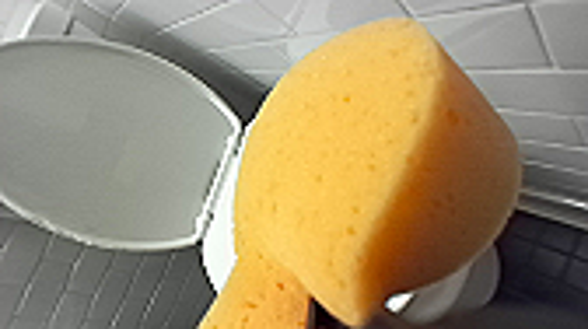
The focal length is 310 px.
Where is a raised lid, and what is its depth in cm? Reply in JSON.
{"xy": [96, 141], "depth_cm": 56.8}
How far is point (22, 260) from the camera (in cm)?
72.2
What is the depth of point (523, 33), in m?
0.217
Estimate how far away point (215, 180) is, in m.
0.642
